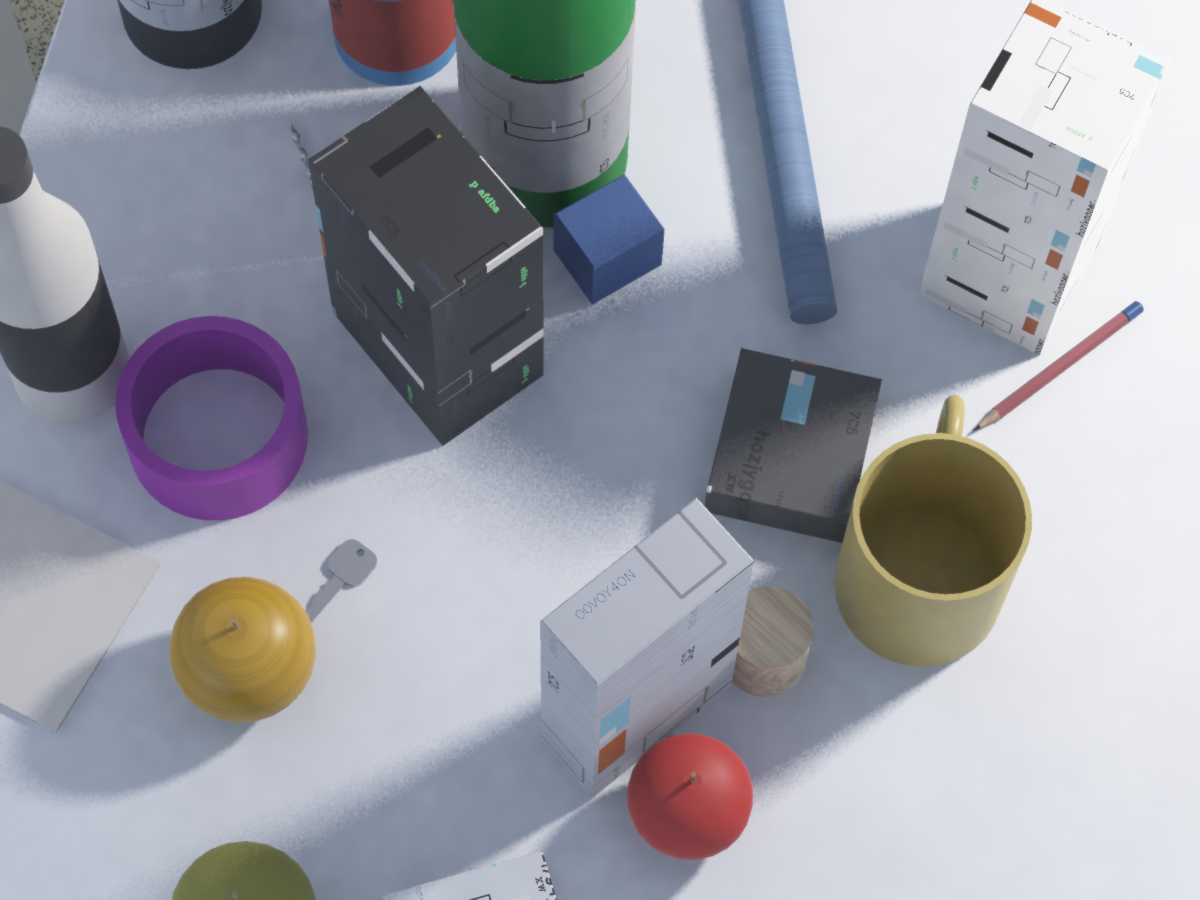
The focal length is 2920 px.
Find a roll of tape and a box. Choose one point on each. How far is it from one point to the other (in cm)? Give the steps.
Roll of tape: at (194, 356), depth ≈ 148.4 cm
Box: at (1039, 172), depth ≈ 135.8 cm
Gap in the image plane ≈ 41.8 cm
Depth gap = 148.4 - 135.8 = 12.6 cm
Total distance = √(gap in the image plane² + depth gap²) = √(41.8² + 12.6²) = 43.7 cm
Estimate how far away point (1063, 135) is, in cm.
133.3
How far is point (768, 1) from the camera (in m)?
1.563
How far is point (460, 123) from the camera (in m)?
1.512
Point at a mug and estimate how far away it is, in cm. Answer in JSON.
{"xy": [932, 543], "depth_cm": 146.8}
